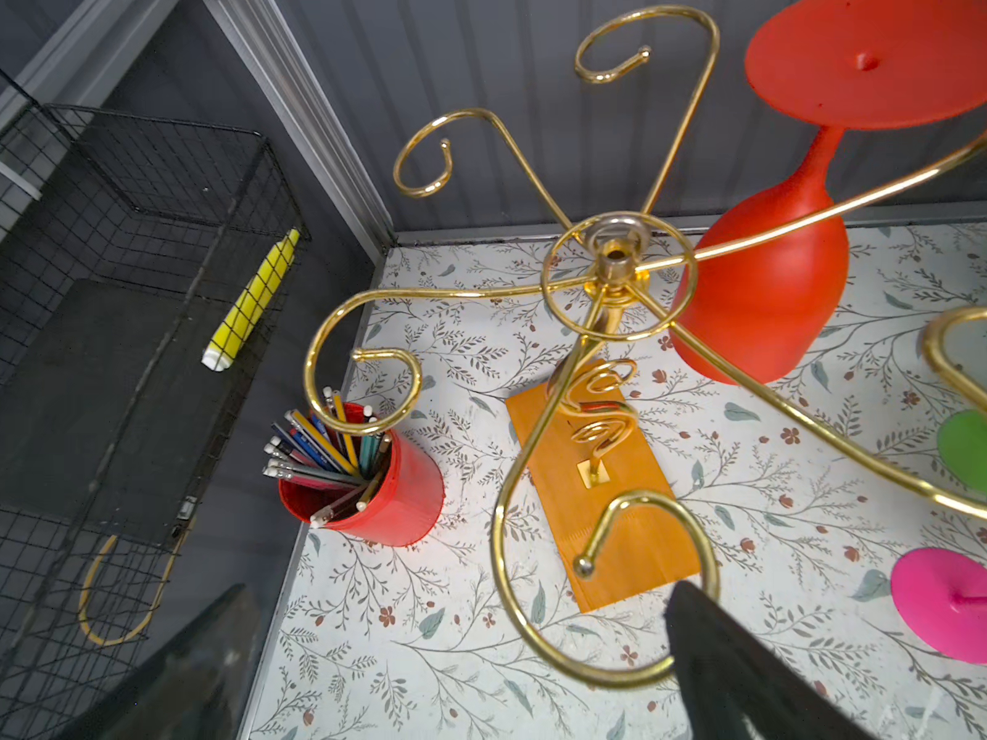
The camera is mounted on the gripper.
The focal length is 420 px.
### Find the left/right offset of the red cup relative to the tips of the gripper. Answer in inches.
left: 1.9

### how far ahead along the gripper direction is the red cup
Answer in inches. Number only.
8.8

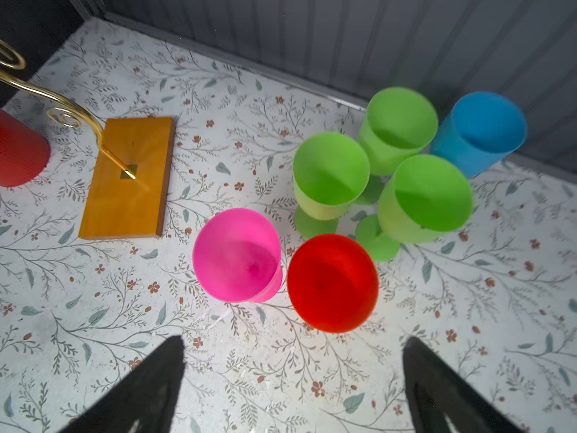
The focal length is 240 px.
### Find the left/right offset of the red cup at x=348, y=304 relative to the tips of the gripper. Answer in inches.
right: 2.3

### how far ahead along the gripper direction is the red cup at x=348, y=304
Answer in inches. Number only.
4.7

